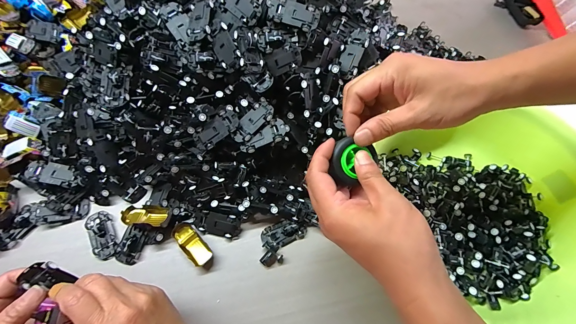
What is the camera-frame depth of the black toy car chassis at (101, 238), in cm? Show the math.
Opposite edges: (95, 212), (109, 258)
Actual span parallel to the image plane ~ 6.6 cm
Span in the image = sqrt((109 - 95)**2 + (258 - 212)**2) = 48 px
Focal length ~ 270 px
Depth = focal length * actual span / span in the image = 270 * 6.6 / 48 = 37.1 cm
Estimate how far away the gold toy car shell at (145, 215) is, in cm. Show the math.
Opposite edges: (120, 214), (170, 216)
Actual span parallel to the image plane ~ 6.7 cm
Span in the image = sqrt((170 - 120)**2 + (216 - 214)**2) = 50 px
Depth = focal length * actual span / span in the image = 270 * 6.7 / 50 = 36.2 cm
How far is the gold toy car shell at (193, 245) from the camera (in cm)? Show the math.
Opposite edges: (175, 227), (208, 269)
Actual span parallel to the image plane ~ 7.3 cm
Span in the image = sqrt((208 - 175)**2 + (269 - 227)**2) = 53 px
Depth = focal length * actual span / span in the image = 270 * 7.3 / 53 = 37.2 cm
